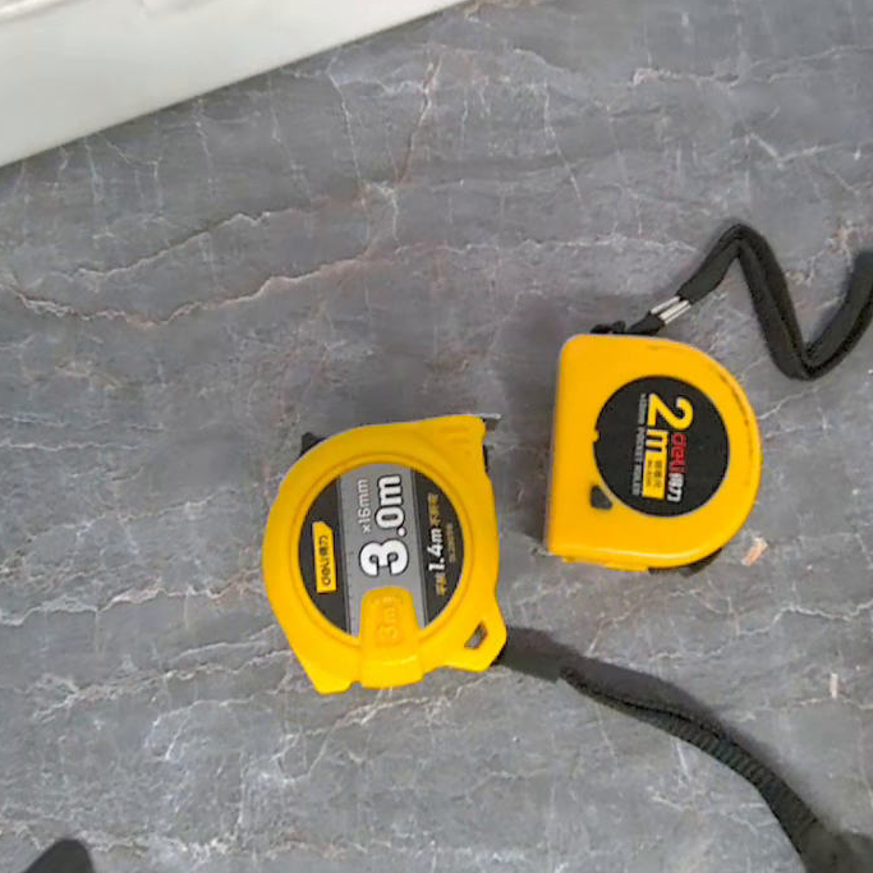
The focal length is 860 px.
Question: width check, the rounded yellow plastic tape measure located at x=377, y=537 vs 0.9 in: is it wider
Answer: yes

